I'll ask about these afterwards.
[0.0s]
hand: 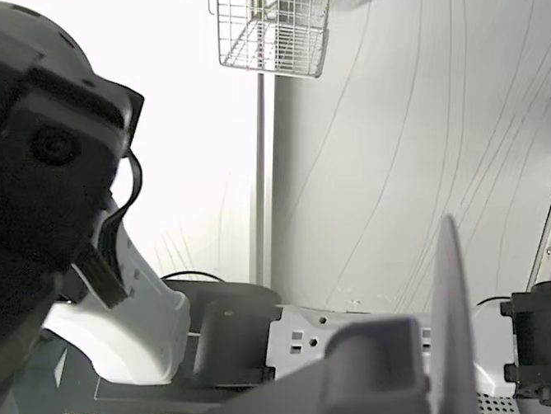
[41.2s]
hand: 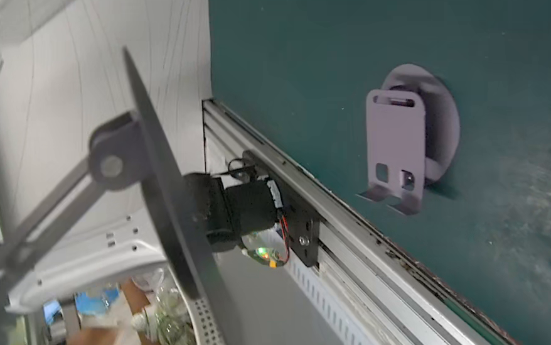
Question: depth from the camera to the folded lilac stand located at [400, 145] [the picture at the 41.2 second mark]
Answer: 327 mm

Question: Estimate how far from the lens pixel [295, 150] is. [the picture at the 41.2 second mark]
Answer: 512 mm

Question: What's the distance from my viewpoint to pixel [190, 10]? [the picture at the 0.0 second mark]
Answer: 615 mm

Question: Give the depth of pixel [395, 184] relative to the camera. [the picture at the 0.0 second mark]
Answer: 692 mm

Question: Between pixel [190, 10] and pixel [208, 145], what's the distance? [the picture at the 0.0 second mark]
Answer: 143 mm

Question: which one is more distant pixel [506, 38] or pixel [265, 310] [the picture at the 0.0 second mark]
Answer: pixel [506, 38]

